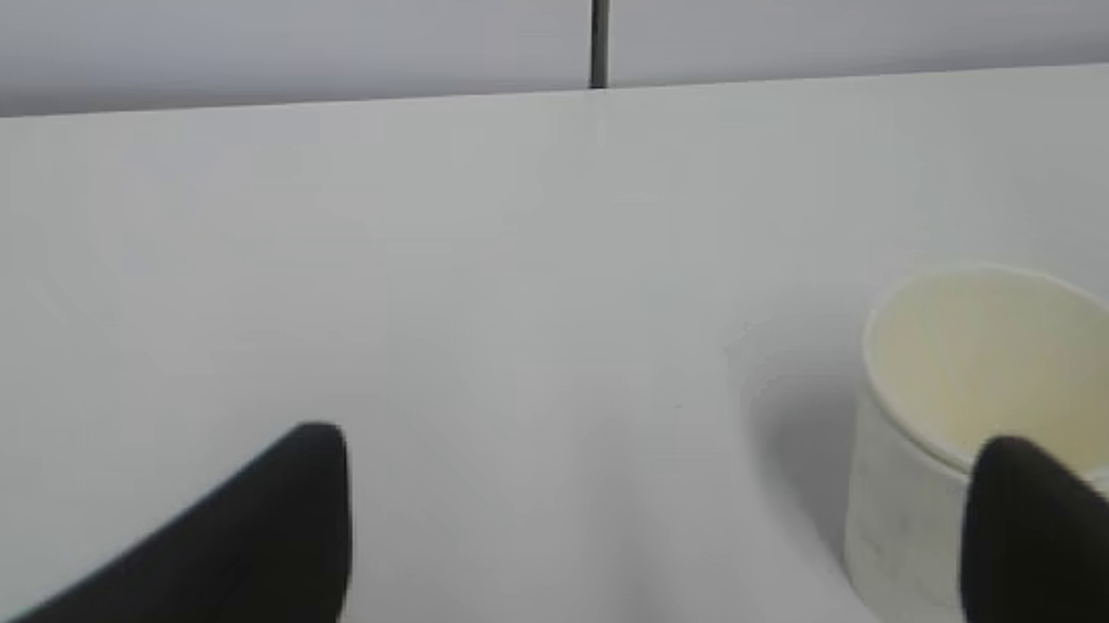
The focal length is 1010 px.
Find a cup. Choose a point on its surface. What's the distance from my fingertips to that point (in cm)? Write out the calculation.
Where the fingertips would meet: pixel (668, 476), depth: about 12.0 cm
Cup: pixel (982, 351), depth: about 27.3 cm
Forward = object depth - fingertip depth = 27.3 - 12.0 = 15.3 cm
Right of the fingertips: about 8.7 cm
Down from the fingertips: about 0.6 cm
Distance = sqrt(forward^2 + right^2 + down^2) = sqrt(15.3^2 + 8.7^2 + 0.6^2) = 17.6 cm
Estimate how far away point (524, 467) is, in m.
0.31
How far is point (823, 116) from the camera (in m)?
0.49
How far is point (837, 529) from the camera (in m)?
0.30
